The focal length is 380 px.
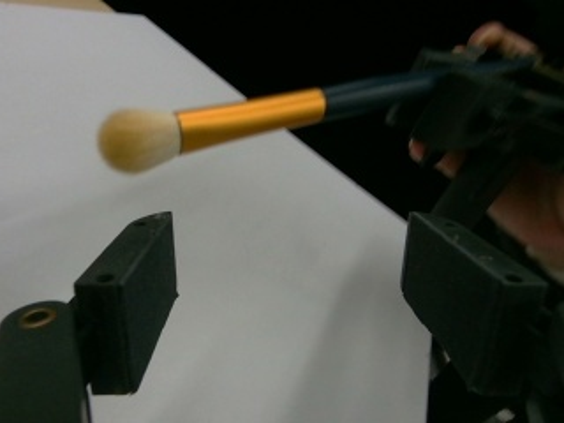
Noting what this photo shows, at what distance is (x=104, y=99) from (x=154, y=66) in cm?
12.7

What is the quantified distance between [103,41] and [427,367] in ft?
1.495

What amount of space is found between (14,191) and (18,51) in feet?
0.563

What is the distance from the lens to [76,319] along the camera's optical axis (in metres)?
0.066

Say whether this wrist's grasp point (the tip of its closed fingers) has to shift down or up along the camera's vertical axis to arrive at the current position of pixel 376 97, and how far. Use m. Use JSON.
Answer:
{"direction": "up", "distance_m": 0.043}

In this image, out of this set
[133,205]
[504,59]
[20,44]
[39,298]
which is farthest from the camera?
[20,44]

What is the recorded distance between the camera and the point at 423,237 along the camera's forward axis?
9.9 cm

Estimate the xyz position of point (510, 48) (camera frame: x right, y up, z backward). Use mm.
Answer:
(115, 83, -199)

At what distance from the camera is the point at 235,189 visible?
0.343m

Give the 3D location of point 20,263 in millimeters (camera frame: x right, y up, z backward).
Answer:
(-132, -26, -184)

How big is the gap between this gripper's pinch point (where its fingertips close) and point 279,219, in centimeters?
23.6

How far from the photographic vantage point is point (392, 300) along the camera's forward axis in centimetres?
36.3

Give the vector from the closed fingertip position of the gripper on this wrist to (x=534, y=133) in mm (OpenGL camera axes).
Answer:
(87, 35, -26)

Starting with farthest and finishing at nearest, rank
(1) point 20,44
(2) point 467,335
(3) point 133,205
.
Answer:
(1) point 20,44
(3) point 133,205
(2) point 467,335

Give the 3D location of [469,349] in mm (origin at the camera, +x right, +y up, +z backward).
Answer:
(39, -29, -81)

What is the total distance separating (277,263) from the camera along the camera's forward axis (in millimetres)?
303

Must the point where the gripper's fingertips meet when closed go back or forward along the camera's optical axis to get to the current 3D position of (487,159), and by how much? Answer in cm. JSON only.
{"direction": "forward", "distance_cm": 6.7}

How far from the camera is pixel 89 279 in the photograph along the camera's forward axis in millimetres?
68

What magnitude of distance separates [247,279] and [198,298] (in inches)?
1.83

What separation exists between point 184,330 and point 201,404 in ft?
0.134

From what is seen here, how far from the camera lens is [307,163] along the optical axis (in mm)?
483

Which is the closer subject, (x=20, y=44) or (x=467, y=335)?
(x=467, y=335)

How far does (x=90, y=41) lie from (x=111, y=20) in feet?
0.326

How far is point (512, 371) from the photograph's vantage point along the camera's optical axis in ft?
0.251

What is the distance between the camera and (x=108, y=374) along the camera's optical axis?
70mm

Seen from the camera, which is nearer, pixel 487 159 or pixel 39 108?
pixel 487 159

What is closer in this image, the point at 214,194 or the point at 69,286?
the point at 69,286
